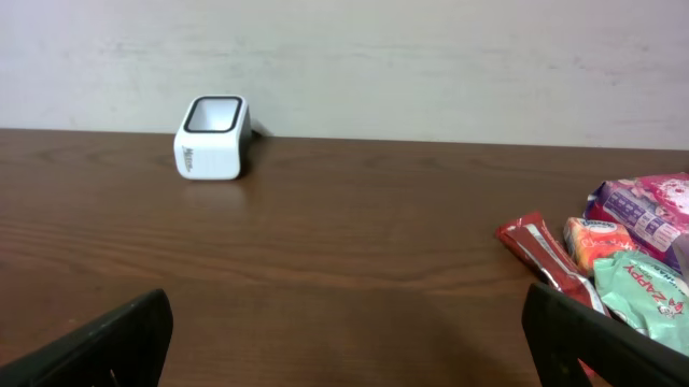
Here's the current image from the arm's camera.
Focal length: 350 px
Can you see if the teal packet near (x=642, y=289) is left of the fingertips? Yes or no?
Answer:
no
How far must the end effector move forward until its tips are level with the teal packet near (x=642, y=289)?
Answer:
0.140 m
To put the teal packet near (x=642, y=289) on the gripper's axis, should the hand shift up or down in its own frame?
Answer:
down
